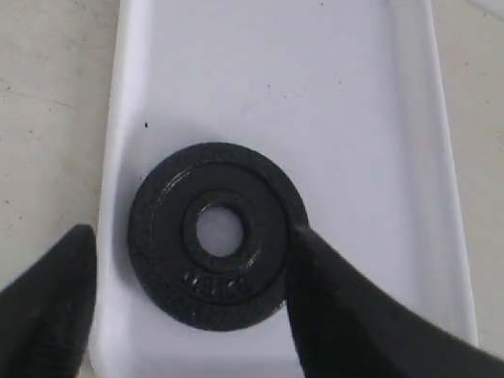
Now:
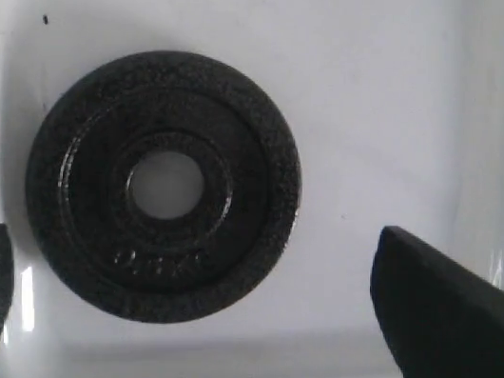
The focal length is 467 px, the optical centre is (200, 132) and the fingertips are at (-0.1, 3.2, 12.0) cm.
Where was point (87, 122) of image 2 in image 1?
[172, 180]
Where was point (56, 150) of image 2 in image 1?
[152, 197]
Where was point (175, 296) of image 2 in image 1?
[226, 307]
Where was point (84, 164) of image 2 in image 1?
[166, 210]
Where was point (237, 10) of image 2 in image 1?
[262, 126]
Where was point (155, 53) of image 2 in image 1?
[214, 143]
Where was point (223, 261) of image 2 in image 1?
[259, 285]
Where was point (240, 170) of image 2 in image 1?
[268, 219]
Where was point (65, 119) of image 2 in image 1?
[159, 178]
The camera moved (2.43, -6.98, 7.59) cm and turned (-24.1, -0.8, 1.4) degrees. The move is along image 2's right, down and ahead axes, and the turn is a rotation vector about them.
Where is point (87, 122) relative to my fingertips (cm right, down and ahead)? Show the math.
Match in image 1: (172, 180)
Lens distortion: small
Without the rotation = (172, 180) rotated by (24.1, 0.8, -1.4) degrees = (176, -21)
Disparity in y = -21 - 122 = -143 px
Pixels from centre = -21 - 132 = -153 px
Depth = (focal length * move down - pixels from centre * move ahead) / disparity = (467 * (-6.98) - (-153) * 7.59) / (-143) = (-3259.66 - (-1161.27)) / (-143) = -2098.39 / (-143) = 14.7 cm
Right of the camera = (x - centre x) * depth / focal length = (87 - 200) * 14.7 / 467 = -3.6 cm
Down from the camera = (y - centre y) * depth / focal length = (122 - 132) * 14.7 / 467 = -0.3 cm
From the fingertips = (right, down, depth) - fingertips = (-3.6, -0.3, 14.7) - (-0.1, 3.2, 12.0) = (-3.5, -3.5, 2.7) cm
If I closed now, would that point be between the fingertips? no
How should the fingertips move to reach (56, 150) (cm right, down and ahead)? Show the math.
Match in image 1: (152, 197)
Lens distortion: small
Without the rotation = (152, 197) rotated by (24.1, 0.8, -1.4) degrees = (156, -2)
Disparity in y = -2 - 150 = -152 px
Pixels from centre = -2 - 132 = -134 px
Depth = (focal length * move down - pixels from centre * move ahead) / disparity = (467 * (-6.98) - (-134) * 7.59) / (-152) = (-3259.66 - (-1017.06)) / (-152) = -2242.6 / (-152) = 14.8 cm
Right of the camera = (x - centre x) * depth / focal length = (56 - 200) * 14.8 / 467 = -4.6 cm
Down from the camera = (y - centre y) * depth / focal length = (150 - 132) * 14.8 / 467 = 0.6 cm
From the fingertips = (right, down, depth) - fingertips = (-4.6, 0.6, 14.8) - (-0.1, 3.2, 12.0) = (-4.5, -2.6, 2.8) cm
If I closed now, would that point be between the fingertips? no
